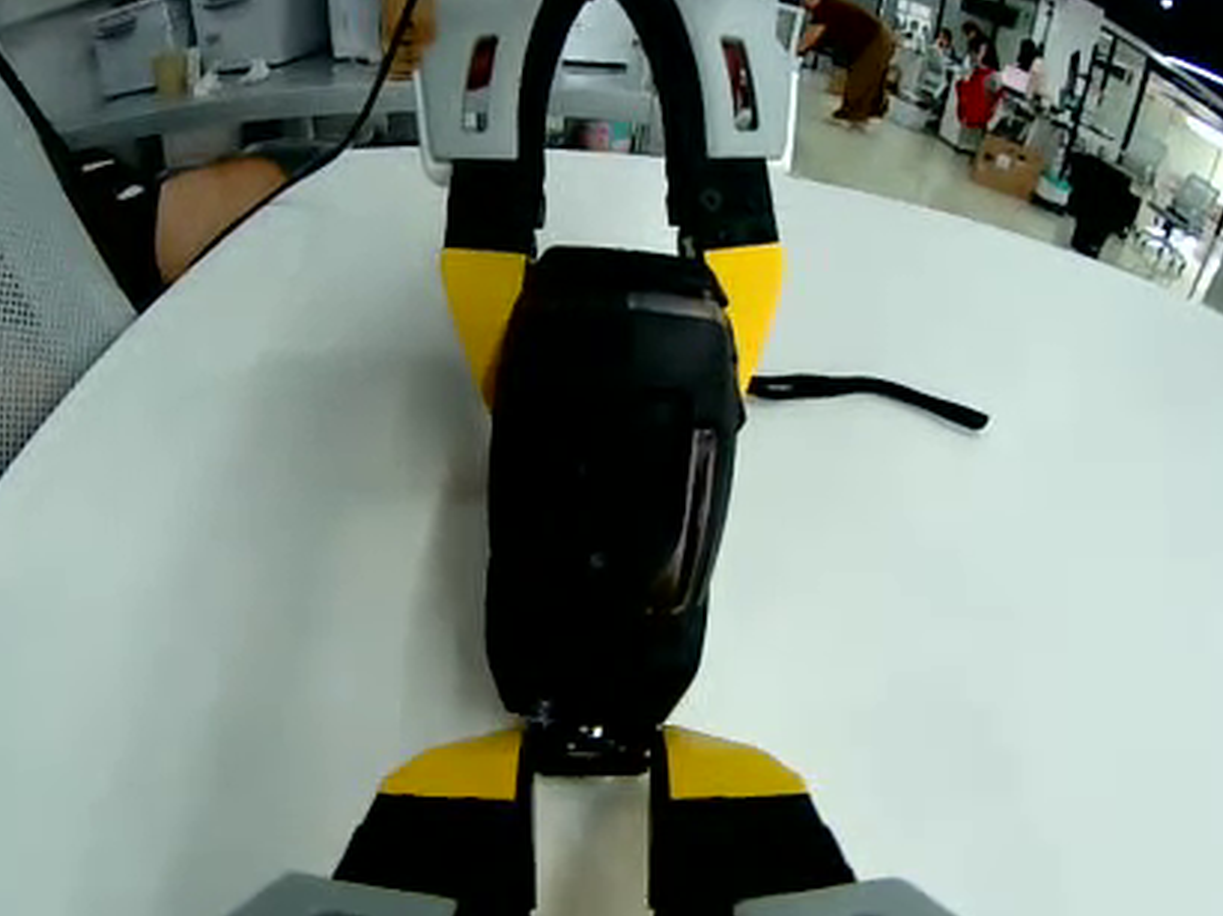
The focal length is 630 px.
need width of the black case
1) 8.3 centimeters
2) 4.1 centimeters
2
For this image, determine the depth of the black strap.
1) 23.6 centimeters
2) 12.7 centimeters
1
The black case is how far from the camera?
1) 2.5 centimeters
2) 9.9 centimeters
3) 5.0 centimeters
2
